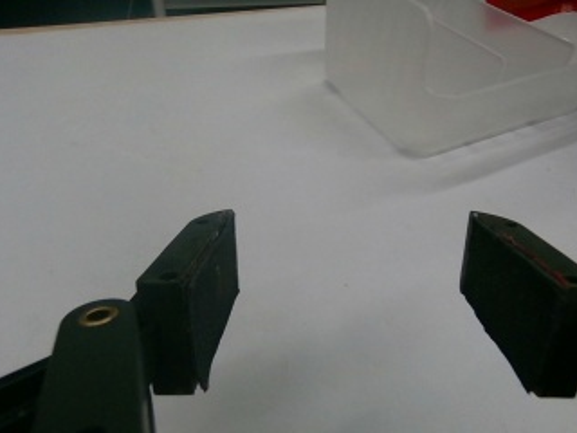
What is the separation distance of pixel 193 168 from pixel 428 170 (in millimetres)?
151

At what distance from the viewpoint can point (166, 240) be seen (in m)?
0.202

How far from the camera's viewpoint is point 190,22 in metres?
0.397

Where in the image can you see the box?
[473, 82]

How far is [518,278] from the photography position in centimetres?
7.5

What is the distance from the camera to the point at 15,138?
0.254 metres

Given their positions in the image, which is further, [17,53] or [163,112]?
[17,53]

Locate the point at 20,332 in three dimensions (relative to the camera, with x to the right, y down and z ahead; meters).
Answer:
(-0.109, 0.048, 0.165)

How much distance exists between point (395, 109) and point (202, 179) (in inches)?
5.19

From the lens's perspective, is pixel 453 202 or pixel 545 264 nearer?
pixel 545 264

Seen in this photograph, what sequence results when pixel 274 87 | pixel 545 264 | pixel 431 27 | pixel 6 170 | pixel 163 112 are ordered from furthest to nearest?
pixel 274 87 → pixel 163 112 → pixel 6 170 → pixel 431 27 → pixel 545 264

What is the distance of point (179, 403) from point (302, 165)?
153mm

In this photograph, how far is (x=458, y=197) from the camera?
237 mm

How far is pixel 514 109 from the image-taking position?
0.266 metres

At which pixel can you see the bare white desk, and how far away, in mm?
(112,136), 261 mm

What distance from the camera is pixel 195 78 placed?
0.320 m

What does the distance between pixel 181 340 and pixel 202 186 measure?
168 mm

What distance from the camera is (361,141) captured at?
272 mm

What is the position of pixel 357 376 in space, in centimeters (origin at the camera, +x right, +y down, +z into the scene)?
(2.9, 6.6, 15.8)
